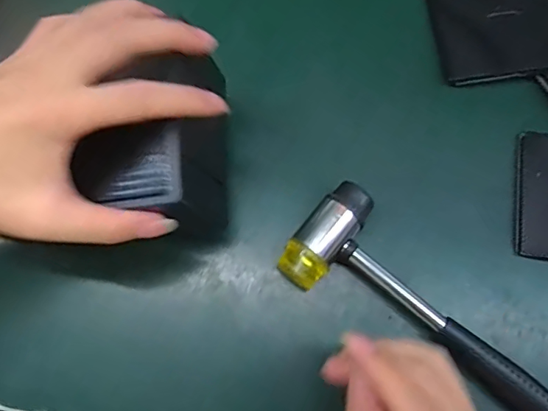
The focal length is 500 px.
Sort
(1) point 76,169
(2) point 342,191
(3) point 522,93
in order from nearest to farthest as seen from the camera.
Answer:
(1) point 76,169 → (2) point 342,191 → (3) point 522,93

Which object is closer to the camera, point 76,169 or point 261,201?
point 76,169

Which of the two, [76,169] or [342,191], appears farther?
[342,191]

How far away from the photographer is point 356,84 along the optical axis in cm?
40.4

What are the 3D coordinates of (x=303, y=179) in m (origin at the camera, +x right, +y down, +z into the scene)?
(0.024, -0.021, 0.392)

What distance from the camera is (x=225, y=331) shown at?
1.167 feet

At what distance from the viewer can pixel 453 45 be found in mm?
405

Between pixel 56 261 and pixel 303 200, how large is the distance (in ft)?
0.634

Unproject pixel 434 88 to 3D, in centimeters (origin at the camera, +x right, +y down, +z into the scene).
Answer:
(13.1, -9.5, 39.9)

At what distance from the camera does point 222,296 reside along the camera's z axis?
36.4 cm

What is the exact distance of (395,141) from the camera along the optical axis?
1.283ft

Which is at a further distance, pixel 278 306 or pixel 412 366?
pixel 278 306

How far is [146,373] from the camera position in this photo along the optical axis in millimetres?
348

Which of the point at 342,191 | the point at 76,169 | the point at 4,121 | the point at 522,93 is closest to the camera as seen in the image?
the point at 4,121

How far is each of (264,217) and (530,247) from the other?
0.201 meters

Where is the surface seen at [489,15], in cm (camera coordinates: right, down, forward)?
(18.0, -15.8, 40.6)

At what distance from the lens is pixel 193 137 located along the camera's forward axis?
39.2cm

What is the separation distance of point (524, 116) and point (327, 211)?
187 mm

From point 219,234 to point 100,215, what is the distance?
0.128 meters

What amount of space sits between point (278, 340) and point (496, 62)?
279 mm

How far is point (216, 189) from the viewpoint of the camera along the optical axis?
0.391m

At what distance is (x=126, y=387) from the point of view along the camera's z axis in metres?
0.345

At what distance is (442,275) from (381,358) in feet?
0.478
